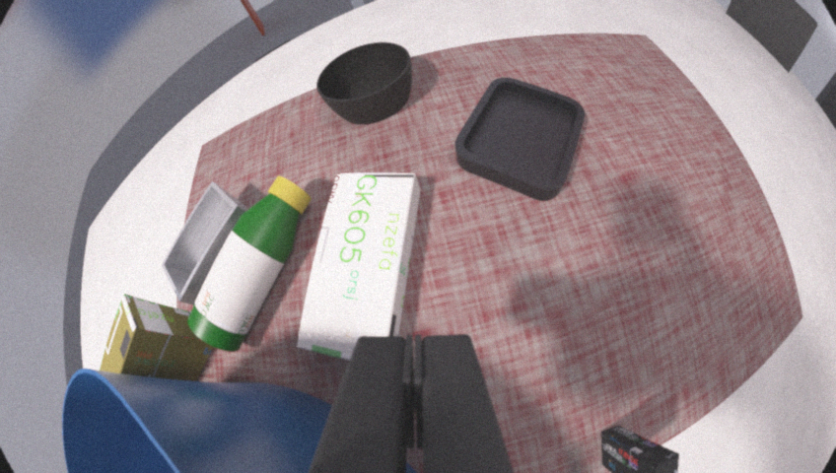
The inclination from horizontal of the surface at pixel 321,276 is 0 deg.
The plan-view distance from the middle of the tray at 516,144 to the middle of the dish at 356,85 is 137 mm.
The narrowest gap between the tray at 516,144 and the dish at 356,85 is 58 mm.
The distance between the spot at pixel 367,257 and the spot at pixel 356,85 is 183 mm.
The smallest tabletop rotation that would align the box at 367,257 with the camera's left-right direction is 82 deg.
